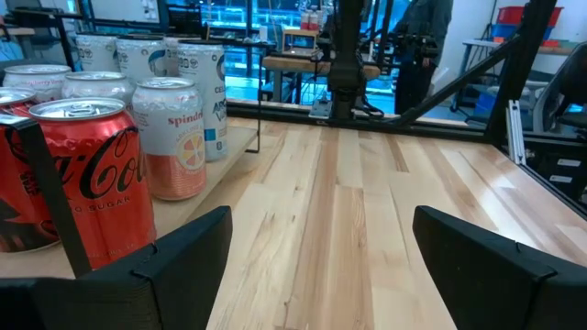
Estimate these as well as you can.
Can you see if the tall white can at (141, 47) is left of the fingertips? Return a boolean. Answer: True
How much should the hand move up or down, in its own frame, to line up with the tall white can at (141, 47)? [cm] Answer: 7.1 up
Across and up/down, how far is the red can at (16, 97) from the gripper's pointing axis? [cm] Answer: 20.7 to the left, 3.1 up
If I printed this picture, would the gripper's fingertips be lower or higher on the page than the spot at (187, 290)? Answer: Higher
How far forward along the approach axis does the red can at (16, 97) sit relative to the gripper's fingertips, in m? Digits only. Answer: 0.114
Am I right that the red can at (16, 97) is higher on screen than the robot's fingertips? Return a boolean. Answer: True
